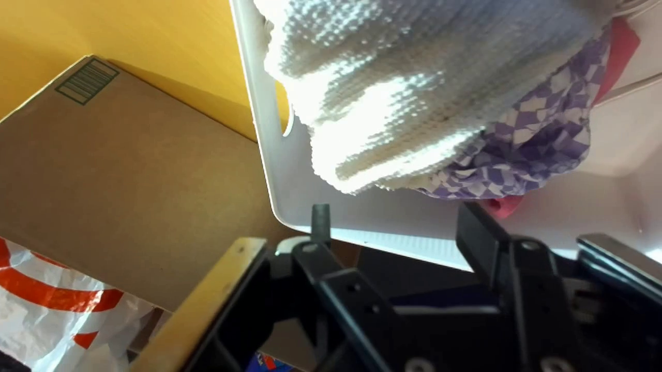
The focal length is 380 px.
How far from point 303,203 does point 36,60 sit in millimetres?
490

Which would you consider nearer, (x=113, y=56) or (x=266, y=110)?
(x=266, y=110)

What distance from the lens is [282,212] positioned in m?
0.411

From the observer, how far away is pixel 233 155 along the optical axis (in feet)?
1.832

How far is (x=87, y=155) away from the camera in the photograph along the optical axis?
458 mm

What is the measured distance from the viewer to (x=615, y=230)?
41.4cm

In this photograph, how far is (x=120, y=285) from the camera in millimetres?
404

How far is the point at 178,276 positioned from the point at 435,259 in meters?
0.289

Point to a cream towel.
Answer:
(372, 104)

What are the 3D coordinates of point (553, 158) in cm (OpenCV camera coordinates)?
(17.4, -2.2, 29.9)

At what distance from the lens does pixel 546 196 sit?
44.5 cm

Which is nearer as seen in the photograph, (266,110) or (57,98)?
(266,110)

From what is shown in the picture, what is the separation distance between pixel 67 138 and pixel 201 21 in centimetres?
21.4

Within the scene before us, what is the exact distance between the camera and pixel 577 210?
433 mm

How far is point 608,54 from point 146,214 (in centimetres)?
48.7

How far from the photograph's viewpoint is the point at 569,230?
1.389 feet

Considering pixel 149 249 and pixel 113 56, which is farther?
pixel 113 56

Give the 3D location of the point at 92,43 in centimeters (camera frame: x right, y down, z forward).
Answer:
(-32.5, -19.6, 51.7)
